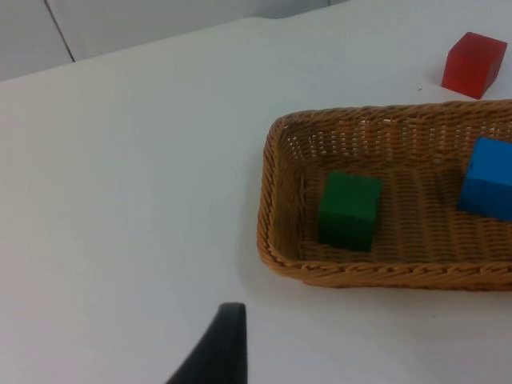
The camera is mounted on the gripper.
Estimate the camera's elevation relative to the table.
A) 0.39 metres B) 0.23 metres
A
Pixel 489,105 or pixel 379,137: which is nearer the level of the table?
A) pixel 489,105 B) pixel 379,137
B
